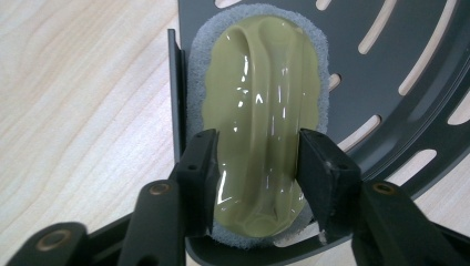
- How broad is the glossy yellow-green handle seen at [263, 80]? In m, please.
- Approximately 0.044 metres.
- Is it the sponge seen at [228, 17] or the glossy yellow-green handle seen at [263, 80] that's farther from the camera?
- The sponge.
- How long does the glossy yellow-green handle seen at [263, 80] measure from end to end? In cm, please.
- Approximately 9.8 centimetres.
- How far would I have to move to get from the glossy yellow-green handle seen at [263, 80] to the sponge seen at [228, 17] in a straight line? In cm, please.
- Approximately 5.7 centimetres.
